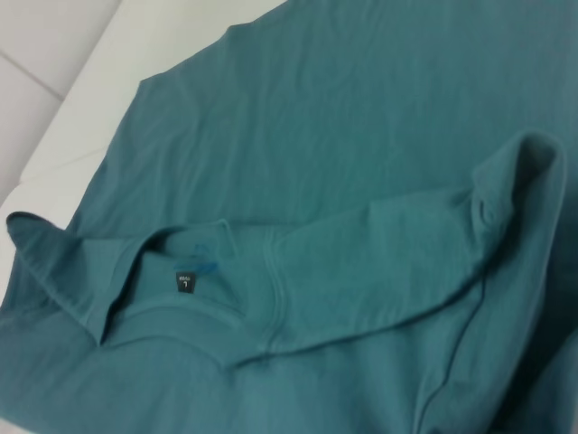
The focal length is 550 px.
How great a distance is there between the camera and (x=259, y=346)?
0.315m

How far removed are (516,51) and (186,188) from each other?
0.280 m

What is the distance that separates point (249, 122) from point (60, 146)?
17.75 inches

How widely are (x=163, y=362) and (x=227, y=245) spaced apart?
0.089 m

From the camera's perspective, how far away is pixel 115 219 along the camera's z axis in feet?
1.746

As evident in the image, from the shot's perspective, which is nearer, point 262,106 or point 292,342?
point 292,342

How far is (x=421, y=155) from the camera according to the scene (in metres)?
0.315

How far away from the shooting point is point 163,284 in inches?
16.12

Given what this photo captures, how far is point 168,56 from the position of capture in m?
0.706

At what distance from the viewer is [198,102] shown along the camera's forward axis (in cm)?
55.8

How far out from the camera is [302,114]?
1.384 feet

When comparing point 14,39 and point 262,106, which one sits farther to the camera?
point 14,39

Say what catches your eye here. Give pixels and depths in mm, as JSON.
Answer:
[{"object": "shirt", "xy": [361, 117], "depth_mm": 371}]

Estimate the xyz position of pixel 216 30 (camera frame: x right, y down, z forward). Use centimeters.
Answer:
(-9.2, -22.3, 64.7)

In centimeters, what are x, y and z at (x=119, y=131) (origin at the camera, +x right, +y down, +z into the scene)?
(-21.0, -10.6, 66.2)

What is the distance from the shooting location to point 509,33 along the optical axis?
1.053ft

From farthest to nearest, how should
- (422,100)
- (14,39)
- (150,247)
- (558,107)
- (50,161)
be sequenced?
(14,39), (50,161), (150,247), (422,100), (558,107)

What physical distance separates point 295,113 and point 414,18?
0.358 ft
